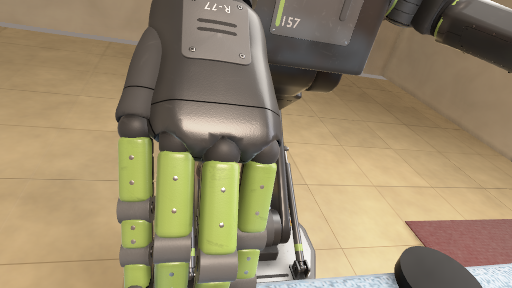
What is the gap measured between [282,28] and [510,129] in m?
3.032

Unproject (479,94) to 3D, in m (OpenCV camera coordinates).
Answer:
(2.130, -0.472, 2.985)

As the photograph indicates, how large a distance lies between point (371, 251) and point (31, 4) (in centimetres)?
363.4

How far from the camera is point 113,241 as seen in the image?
3.936ft

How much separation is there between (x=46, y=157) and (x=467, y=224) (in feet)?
7.362

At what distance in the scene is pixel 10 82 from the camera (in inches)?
81.84

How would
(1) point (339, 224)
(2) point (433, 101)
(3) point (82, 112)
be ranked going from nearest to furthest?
1. (1) point (339, 224)
2. (3) point (82, 112)
3. (2) point (433, 101)

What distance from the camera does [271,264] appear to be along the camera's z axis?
0.954m

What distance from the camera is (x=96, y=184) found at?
4.723 ft

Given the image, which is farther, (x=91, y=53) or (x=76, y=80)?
(x=91, y=53)

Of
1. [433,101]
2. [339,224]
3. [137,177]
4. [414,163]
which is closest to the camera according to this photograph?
[137,177]

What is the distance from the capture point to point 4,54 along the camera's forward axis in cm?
243.1

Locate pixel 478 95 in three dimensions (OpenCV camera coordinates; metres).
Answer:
(2.127, -0.464, 2.994)

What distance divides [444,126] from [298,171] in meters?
2.044

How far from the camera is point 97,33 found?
3286 millimetres

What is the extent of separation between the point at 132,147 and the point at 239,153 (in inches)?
1.84

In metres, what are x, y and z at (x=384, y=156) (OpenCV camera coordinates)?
(0.933, 0.091, 2.273)

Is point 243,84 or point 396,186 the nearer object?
point 243,84

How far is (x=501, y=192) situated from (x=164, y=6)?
8.838 feet

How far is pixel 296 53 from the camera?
1.962ft

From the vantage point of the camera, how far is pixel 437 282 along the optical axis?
0.329 metres

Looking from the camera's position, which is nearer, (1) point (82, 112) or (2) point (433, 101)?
(1) point (82, 112)

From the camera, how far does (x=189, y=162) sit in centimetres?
13.5
